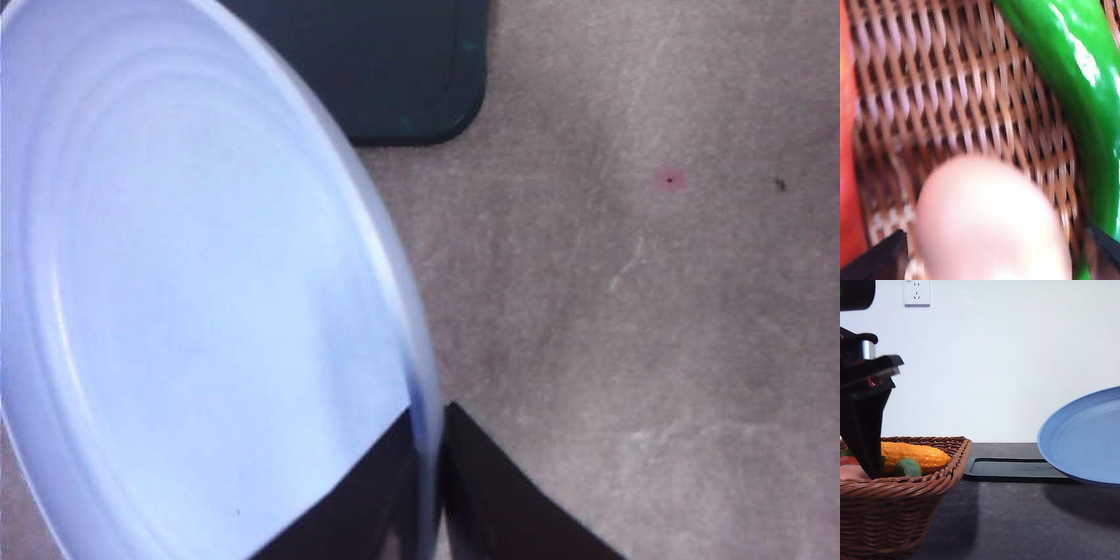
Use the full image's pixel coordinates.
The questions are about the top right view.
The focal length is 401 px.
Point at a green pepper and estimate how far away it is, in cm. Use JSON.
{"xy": [1084, 88], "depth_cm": 12.9}
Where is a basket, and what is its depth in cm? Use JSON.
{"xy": [956, 96], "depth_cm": 14.5}
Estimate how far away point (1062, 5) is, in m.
0.119
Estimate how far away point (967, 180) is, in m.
0.121
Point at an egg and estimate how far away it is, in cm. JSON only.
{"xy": [992, 258], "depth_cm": 11.3}
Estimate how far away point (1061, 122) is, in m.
0.156
